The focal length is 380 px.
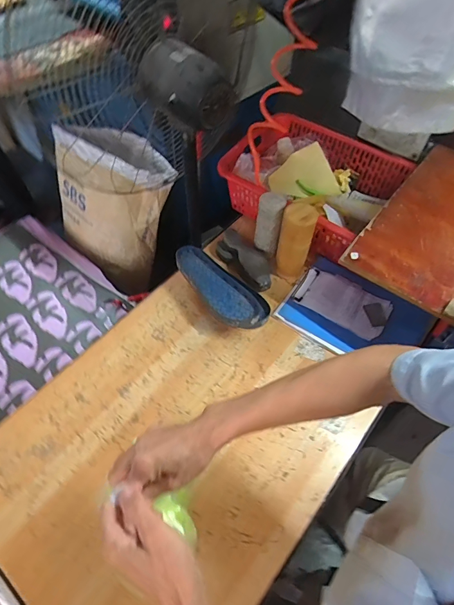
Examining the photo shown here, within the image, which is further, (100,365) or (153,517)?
(100,365)

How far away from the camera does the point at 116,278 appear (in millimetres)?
1714

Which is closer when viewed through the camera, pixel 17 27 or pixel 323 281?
pixel 323 281

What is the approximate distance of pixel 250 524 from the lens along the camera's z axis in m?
0.70

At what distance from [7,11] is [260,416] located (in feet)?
5.67

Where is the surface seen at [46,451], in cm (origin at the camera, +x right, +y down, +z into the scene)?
(-37.2, 30.8, 78.1)

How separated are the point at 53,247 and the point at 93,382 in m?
0.95

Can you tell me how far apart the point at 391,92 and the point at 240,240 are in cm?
52.6

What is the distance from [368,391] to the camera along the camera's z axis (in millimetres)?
453

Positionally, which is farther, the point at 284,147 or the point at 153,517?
the point at 284,147

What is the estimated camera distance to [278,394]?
1.521 ft

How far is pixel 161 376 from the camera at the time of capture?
34.38 inches

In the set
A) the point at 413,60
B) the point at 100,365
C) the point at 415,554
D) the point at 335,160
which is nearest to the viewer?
the point at 415,554

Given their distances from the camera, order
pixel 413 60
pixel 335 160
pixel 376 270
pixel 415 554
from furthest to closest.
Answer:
pixel 335 160 > pixel 376 270 > pixel 413 60 > pixel 415 554

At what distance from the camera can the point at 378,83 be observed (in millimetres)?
602

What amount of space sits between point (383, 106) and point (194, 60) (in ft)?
1.33

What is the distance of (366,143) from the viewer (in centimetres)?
109.7

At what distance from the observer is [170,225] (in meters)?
1.52

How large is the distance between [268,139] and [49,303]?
0.97 meters

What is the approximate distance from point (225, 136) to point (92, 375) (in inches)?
43.15

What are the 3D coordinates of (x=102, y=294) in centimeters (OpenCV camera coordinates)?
(-47.6, -3.2, 145.5)

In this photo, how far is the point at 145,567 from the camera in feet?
1.13

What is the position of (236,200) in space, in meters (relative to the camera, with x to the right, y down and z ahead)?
(0.029, -0.298, 1.117)
